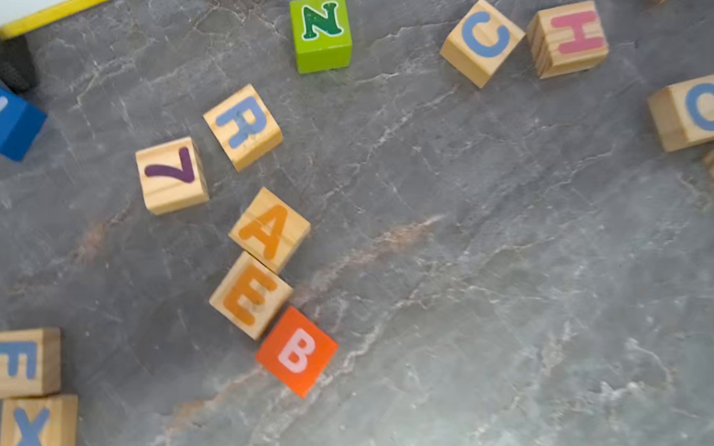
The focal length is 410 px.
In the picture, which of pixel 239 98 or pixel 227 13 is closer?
pixel 239 98

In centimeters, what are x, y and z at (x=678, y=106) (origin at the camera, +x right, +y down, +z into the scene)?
(15.8, -5.3, 23.3)

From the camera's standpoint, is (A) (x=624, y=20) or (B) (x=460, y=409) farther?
(A) (x=624, y=20)

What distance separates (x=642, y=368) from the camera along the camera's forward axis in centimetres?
21.8

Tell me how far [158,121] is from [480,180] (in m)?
0.176

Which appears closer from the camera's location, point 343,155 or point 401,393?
point 401,393

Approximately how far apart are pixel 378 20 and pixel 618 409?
22.6 centimetres

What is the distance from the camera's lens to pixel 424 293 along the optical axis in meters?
0.213

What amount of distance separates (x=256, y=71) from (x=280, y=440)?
0.184 m

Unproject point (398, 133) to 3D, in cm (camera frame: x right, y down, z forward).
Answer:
(2.1, -4.4, 22.9)

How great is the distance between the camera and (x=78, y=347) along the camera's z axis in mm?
187

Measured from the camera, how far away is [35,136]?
0.206 m

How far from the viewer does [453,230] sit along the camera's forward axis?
0.222 m

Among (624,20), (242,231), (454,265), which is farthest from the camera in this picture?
(624,20)

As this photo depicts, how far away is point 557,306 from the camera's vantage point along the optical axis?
0.219 metres

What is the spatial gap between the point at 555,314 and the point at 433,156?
98 mm

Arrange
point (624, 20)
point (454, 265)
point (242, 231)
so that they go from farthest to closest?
point (624, 20), point (454, 265), point (242, 231)

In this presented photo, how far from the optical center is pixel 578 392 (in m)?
0.212

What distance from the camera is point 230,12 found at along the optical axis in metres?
0.233

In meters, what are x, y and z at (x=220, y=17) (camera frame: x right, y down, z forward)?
(-0.079, -0.109, 0.232)

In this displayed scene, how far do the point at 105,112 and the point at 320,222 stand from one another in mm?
132

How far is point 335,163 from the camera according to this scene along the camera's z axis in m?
0.222

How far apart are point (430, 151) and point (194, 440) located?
185 mm
